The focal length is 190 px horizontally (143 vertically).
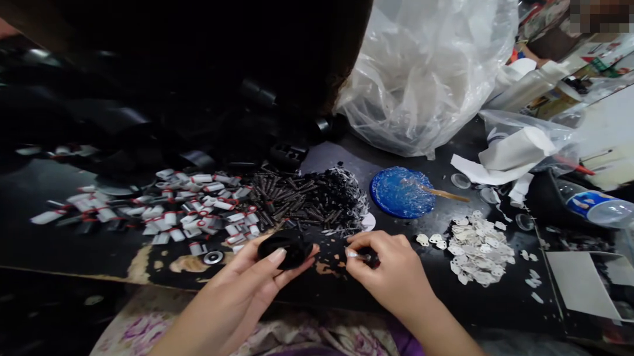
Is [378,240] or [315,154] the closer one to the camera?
[378,240]

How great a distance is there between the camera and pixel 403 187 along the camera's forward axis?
28.9 centimetres

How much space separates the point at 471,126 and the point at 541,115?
205 millimetres

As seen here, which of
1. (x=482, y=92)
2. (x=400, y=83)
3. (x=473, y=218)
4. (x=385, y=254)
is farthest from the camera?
(x=400, y=83)

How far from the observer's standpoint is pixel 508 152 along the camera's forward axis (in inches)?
12.97

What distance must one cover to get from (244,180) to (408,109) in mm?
284

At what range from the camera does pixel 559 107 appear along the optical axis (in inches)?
15.37

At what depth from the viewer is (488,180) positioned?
1.151ft

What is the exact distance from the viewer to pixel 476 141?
431 millimetres

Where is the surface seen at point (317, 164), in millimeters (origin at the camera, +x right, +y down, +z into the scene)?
(2, -30, 327)

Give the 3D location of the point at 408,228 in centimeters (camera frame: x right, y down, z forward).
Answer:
(15.1, 11.4, 28.3)

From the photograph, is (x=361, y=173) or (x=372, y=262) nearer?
(x=372, y=262)

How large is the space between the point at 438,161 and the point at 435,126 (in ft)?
0.465

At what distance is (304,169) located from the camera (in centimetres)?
32.0

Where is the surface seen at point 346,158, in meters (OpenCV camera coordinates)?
(0.054, -0.047, 0.344)

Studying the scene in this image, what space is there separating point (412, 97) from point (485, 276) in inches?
16.07

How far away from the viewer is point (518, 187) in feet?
1.074

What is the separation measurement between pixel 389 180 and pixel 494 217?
0.266 metres

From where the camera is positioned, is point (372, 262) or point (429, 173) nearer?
point (372, 262)

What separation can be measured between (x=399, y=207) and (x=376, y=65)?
1.028ft

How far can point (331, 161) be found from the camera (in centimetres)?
33.7

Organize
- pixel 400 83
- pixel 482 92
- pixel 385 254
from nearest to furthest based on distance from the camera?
pixel 385 254 < pixel 482 92 < pixel 400 83

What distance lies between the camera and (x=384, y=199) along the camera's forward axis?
29.3 centimetres
